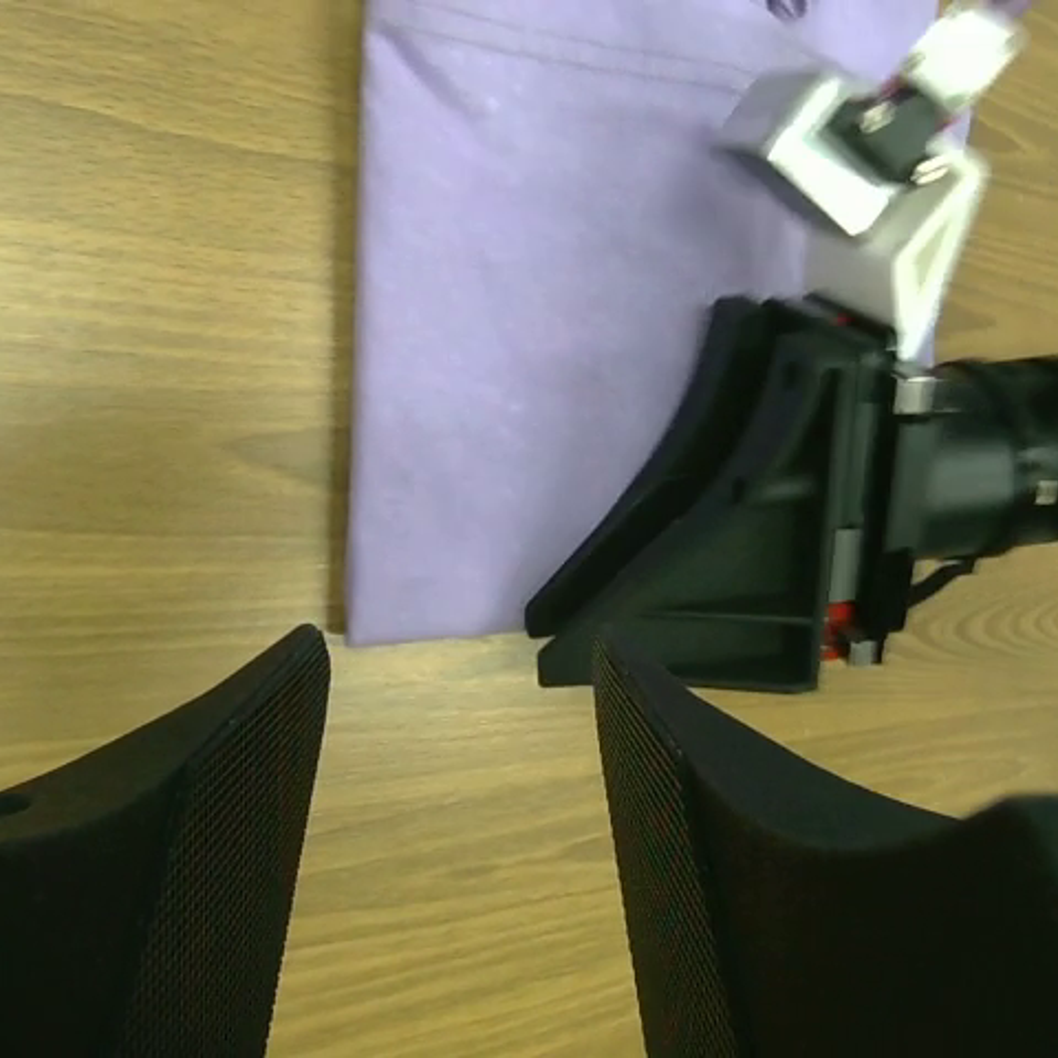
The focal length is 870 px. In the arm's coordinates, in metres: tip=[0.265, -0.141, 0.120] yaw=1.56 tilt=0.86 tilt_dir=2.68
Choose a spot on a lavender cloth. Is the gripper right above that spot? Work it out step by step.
Lavender cloth: at (556, 225)
Where the gripper would land: (296, 552)
Error right in the image: about 0.083 m
Error up in the image: about 0.096 m
Image right, in the arm's axes = (cos(yaw), sin(yaw)) = (cos(1.56), sin(1.56)) = (0.011, 1.000)
Image up, in the arm's axes = (-sin(yaw), cos(yaw)) = (-1.000, 0.011)
Move = error right * image right + error up * image up = 0.083 * (0.011, 1.000) + 0.096 * (-1.000, 0.011) = (-0.095, 0.084) m
Goal = tip + move = (0.265, -0.141) + (-0.095, 0.084) = (0.170, -0.057) m
Length of the move = sqrt((-0.095)^2 + 0.084^2) = 0.127 m
Lined up (within 0.02 m)? 0.127 >= 0.02, so no
